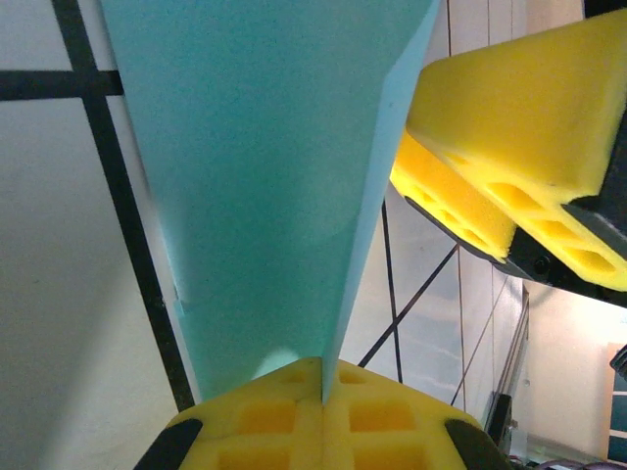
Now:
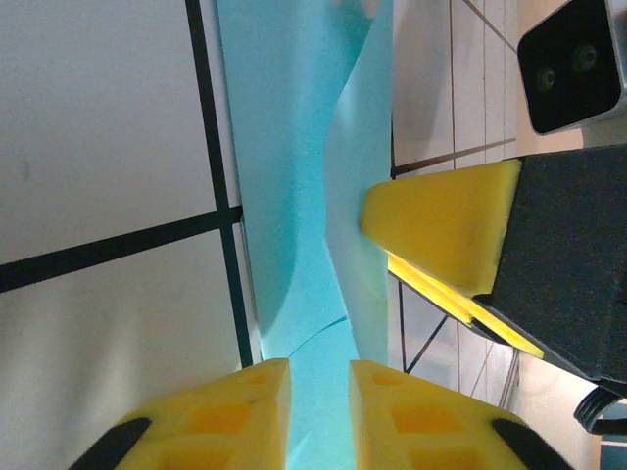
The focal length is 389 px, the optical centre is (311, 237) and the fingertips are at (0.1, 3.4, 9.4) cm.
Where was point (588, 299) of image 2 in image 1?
out of view
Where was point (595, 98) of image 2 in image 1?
out of view
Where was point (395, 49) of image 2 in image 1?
out of view
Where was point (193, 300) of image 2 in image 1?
[37, 194]
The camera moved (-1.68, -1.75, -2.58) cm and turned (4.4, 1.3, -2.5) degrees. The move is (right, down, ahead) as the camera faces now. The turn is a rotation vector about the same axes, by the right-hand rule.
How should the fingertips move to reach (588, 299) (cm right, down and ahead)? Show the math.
Match in image 1: out of view, so can't triangulate
Depth ≈ 8.9 cm
Right of the camera = (x - centre x) * depth / focal length = (588 - 311) * 8.9 / 389 = 6.3 cm
Down from the camera = (y - centre y) * depth / focal length = (299 - 237) * 8.9 / 389 = 1.4 cm
Offset = (right, down, depth) - fingertips = (6.3, 1.4, 8.9) - (0.1, 3.4, 9.4) = (6.2, -2.0, -0.5) cm
Would the fingertips close on that exact spot? no
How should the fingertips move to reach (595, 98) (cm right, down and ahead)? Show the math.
Match in image 1: out of view, so can't triangulate
Depth ≈ 13.7 cm
Right of the camera = (x - centre x) * depth / focal length = (595 - 311) * 13.7 / 389 = 10.0 cm
Down from the camera = (y - centre y) * depth / focal length = (98 - 237) * 13.7 / 389 = -4.9 cm
Offset = (right, down, depth) - fingertips = (10.0, -4.9, 13.7) - (0.1, 3.4, 9.4) = (9.9, -8.3, 4.3) cm
Would the fingertips close on that exact spot? no
